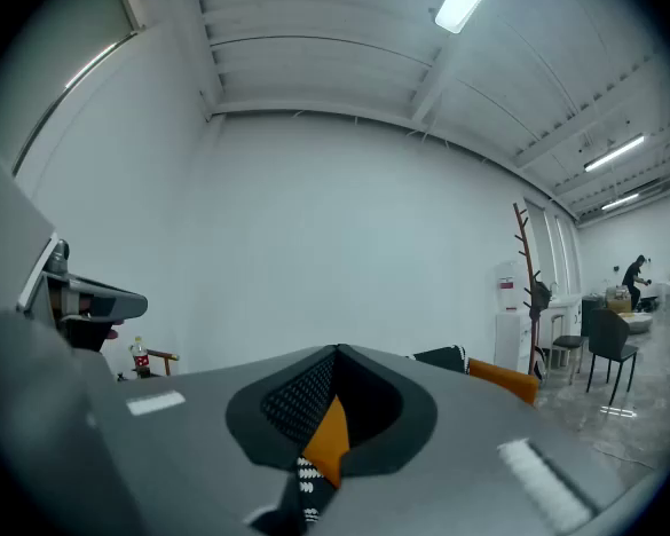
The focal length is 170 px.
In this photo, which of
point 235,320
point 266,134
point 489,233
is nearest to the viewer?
point 235,320

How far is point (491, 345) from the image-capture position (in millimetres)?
1229

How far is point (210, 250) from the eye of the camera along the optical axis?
3.452 ft

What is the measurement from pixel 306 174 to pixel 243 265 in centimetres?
81.0

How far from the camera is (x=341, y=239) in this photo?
1185mm

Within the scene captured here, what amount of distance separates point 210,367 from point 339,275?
1078 millimetres

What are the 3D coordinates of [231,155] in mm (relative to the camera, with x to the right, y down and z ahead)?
(-865, -931, 1174)

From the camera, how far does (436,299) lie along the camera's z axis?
3.981 ft

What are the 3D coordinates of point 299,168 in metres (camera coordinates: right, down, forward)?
(-0.281, -0.769, 1.230)

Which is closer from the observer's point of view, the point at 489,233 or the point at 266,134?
the point at 266,134

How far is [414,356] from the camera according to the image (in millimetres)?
1098

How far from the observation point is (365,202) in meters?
1.257

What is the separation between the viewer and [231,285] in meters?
1.040

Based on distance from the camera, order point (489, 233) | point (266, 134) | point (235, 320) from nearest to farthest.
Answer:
point (235, 320) < point (266, 134) < point (489, 233)

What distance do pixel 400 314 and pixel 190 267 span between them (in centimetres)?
150.1

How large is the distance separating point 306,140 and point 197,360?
1.881m

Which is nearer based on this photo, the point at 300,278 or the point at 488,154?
the point at 300,278

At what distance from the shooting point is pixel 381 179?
4.312ft

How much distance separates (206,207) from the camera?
1.088 metres

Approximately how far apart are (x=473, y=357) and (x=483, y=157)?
95.44 inches

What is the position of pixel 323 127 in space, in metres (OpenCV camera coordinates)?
(-0.114, -1.286, 1.331)

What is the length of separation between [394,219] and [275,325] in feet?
3.734

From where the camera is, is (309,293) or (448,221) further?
(448,221)
